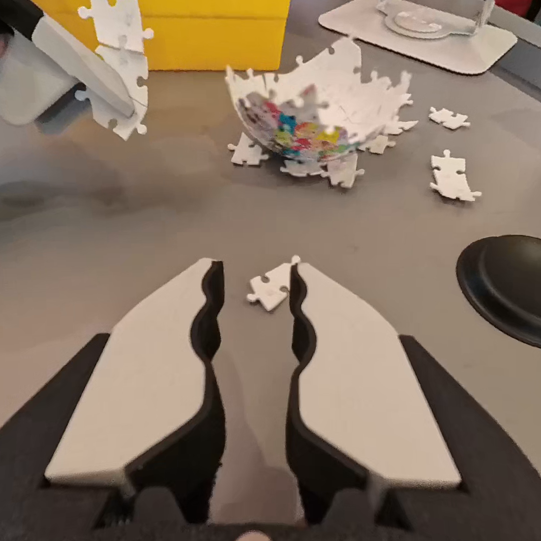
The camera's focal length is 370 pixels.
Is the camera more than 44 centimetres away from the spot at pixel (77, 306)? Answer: No.
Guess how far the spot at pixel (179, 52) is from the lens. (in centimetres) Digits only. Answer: 40
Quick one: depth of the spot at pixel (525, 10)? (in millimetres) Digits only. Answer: 2284
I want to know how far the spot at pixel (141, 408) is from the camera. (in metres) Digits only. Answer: 0.07
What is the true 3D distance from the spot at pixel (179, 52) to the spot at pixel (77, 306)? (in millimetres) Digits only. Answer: 304
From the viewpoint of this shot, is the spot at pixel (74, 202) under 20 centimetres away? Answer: No.
